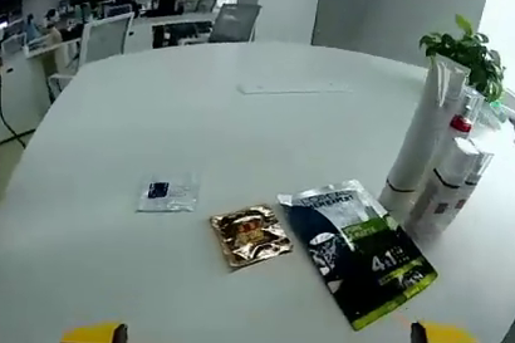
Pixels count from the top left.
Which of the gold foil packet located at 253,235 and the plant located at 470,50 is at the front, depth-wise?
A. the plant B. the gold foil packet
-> B
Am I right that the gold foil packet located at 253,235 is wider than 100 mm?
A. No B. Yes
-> A
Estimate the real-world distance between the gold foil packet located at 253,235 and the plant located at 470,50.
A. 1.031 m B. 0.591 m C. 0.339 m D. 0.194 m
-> A
